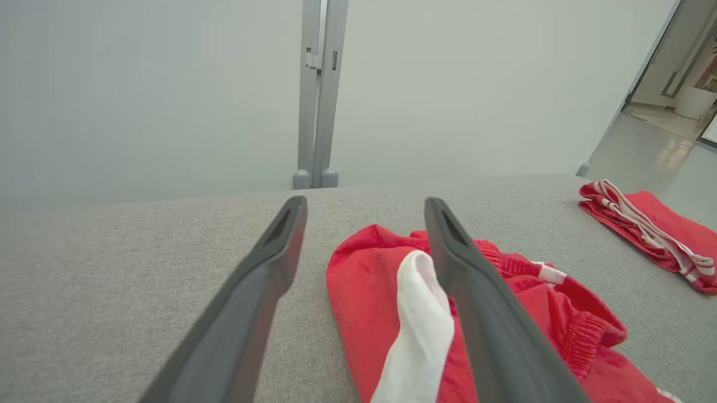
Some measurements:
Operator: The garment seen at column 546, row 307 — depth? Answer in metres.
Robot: It's about 0.201m away.
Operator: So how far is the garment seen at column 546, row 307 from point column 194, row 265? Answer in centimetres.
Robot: That's roughly 27.5cm.
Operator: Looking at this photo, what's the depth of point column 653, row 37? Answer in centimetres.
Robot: Roughly 80.1cm.
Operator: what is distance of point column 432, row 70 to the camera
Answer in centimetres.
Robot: Depth: 65.1cm.
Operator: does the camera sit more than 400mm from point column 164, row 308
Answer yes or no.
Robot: No.
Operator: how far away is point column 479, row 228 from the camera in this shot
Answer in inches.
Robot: Looks like 14.0in.
